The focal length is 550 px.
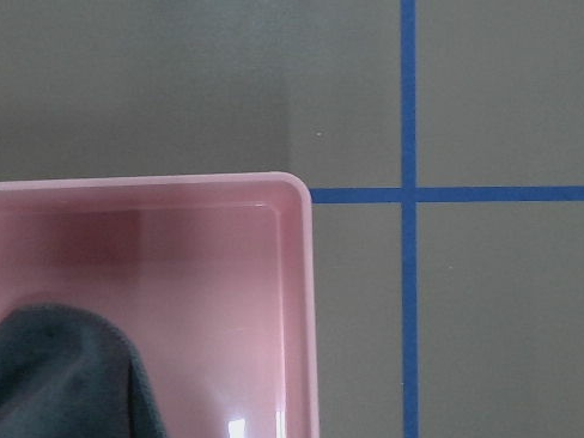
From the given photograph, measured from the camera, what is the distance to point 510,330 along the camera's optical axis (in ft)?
1.249

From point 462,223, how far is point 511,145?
0.064 meters

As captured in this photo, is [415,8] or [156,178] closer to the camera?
[156,178]

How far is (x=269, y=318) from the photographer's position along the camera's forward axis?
1.206 ft

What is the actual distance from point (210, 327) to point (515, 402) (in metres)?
0.213

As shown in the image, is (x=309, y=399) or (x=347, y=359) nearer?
(x=309, y=399)

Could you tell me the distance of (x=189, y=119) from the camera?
36.8cm

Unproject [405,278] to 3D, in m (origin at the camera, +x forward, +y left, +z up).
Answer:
(0.376, -0.076, -0.040)

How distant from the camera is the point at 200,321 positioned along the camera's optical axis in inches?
14.37

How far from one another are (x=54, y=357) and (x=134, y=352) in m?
0.049

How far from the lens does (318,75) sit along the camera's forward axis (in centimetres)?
37.4

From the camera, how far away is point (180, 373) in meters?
0.364

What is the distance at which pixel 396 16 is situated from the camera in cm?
37.7

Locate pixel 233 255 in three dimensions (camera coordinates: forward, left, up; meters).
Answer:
(0.367, 0.039, -0.024)

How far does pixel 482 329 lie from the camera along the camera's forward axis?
37.9 centimetres

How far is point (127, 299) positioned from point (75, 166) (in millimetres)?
94

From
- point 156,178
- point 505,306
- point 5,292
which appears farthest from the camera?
point 505,306

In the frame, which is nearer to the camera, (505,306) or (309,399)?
(309,399)

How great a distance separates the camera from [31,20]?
0.361m

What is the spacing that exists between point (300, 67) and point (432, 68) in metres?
0.090

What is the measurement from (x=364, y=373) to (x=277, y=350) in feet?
0.201

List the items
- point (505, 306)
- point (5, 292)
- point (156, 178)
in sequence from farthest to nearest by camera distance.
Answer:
point (505, 306)
point (5, 292)
point (156, 178)

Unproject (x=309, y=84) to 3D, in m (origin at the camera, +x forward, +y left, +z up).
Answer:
(0.373, -0.012, 0.091)
